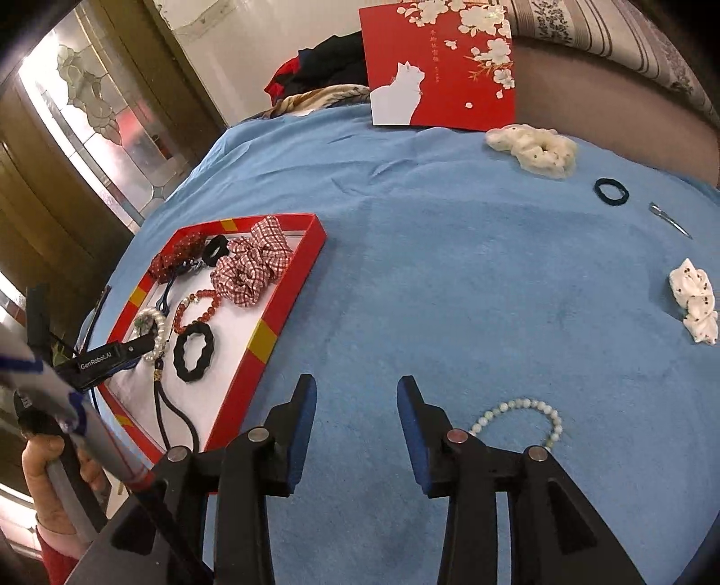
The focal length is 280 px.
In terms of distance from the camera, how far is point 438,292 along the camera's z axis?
21.0 centimetres

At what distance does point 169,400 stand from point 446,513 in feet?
0.84

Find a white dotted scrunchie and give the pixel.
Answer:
(695, 299)

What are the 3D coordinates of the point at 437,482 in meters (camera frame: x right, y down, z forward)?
(0.022, 0.046, 0.062)

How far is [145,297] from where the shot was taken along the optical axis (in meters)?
0.32

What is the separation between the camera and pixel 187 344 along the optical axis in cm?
24.3

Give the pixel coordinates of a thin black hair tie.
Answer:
(610, 191)

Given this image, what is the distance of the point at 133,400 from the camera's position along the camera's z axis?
232 millimetres

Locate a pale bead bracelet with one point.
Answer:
(517, 418)

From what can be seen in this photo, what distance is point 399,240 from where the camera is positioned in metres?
0.25

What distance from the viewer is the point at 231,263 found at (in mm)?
238

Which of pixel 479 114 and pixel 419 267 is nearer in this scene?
pixel 419 267

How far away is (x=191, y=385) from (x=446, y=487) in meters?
0.24

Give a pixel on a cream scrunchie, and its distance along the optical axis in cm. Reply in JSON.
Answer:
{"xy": [533, 150], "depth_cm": 24.2}

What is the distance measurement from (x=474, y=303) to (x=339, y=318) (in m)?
0.11

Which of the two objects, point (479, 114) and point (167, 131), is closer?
point (479, 114)

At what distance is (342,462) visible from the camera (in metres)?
0.16

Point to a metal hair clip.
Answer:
[670,219]

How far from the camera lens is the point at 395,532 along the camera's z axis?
4.99 inches

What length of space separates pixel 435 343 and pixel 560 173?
0.28 metres

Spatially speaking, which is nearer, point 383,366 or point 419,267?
point 383,366

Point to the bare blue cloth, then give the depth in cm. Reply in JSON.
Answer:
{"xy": [450, 269], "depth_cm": 21.7}

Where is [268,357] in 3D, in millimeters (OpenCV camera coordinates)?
(-71, 38, 214)
